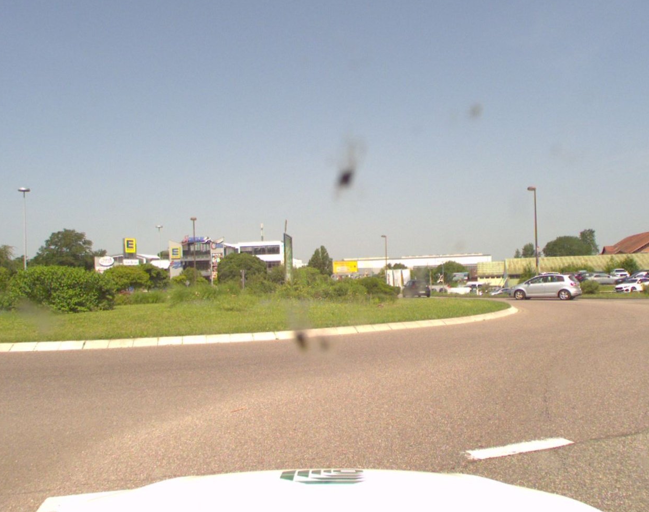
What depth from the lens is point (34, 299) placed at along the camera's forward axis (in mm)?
17620

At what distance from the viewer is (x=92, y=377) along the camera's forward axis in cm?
760

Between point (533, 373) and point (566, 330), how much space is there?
5.87m

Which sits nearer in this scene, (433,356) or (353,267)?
(433,356)

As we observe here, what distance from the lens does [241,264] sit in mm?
59300

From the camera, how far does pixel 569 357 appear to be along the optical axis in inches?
337

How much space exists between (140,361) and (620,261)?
284 ft

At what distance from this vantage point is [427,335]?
11.3 metres

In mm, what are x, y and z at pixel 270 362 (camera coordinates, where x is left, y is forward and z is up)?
(920, 8442, -1770)

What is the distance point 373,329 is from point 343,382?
580cm

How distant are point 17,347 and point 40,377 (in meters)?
3.73

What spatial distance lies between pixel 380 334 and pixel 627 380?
18.6ft

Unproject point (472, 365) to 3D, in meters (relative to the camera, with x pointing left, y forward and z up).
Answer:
(-2.31, 7.98, -1.70)

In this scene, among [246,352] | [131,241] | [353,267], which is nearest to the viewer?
[246,352]

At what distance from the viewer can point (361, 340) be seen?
10.7 metres

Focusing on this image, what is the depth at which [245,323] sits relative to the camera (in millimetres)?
12671

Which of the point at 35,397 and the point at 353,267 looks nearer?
the point at 35,397

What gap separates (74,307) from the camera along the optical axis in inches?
706

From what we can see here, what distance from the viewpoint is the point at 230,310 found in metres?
16.1

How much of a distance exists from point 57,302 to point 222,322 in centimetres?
819

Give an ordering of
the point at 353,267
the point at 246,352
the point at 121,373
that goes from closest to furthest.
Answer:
1. the point at 121,373
2. the point at 246,352
3. the point at 353,267

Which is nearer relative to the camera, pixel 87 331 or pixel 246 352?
pixel 246 352

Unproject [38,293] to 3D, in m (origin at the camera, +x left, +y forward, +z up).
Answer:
(9.88, 17.26, -1.28)
